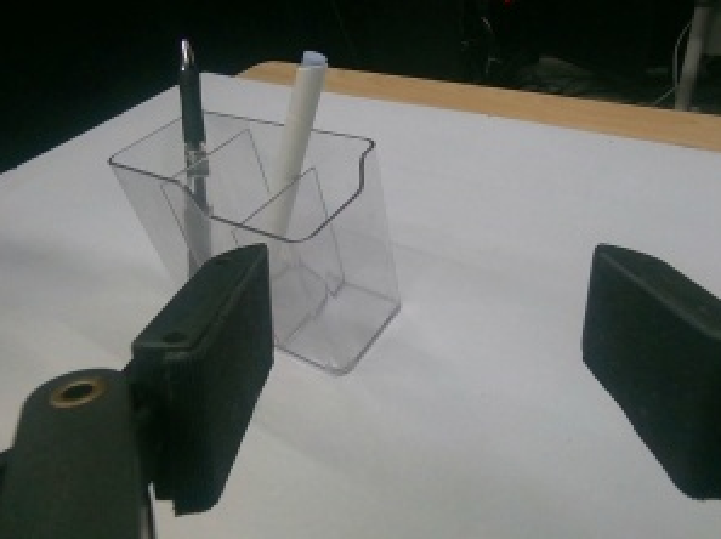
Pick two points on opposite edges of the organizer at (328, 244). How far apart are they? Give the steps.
Real size ~ 15.5 cm
Opposite edges: (157, 132), (397, 292)
Size in the image = sqrt((397 - 157)**2 + (292 - 132)**2) = 288 px
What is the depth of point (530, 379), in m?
0.245
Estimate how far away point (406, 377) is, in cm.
25.7
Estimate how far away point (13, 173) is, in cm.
51.6
